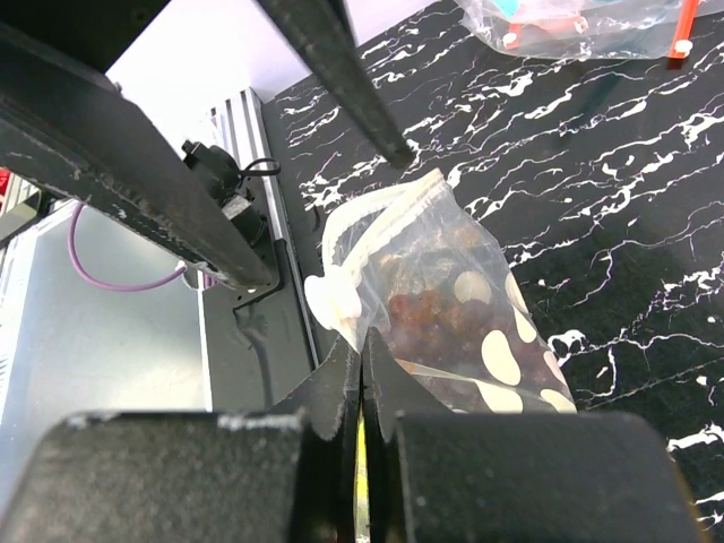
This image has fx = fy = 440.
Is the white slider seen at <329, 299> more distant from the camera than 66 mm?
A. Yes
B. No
A.
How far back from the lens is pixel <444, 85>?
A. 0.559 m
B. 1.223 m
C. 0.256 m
A.
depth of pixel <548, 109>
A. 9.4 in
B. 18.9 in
B.
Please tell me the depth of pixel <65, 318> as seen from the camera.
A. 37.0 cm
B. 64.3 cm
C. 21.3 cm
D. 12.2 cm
B.
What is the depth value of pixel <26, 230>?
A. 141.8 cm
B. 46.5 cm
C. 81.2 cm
C.
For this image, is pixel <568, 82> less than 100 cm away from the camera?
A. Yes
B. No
A.
